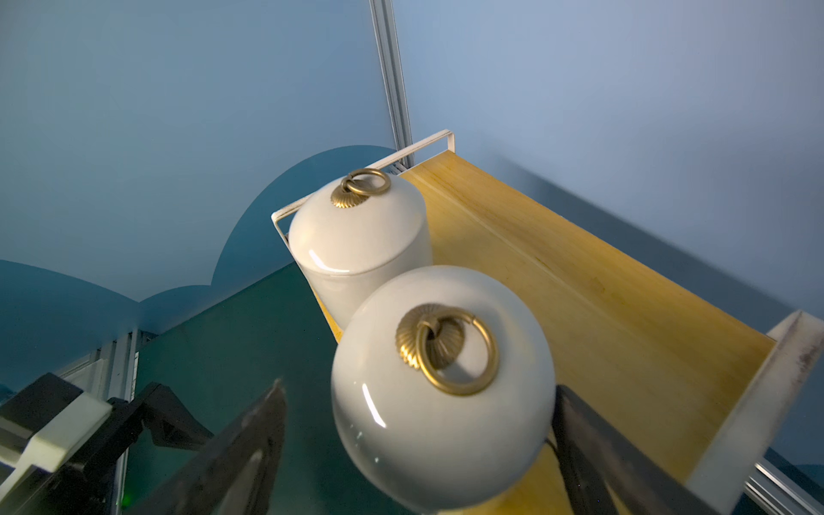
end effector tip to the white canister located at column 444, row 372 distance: 2.3 cm
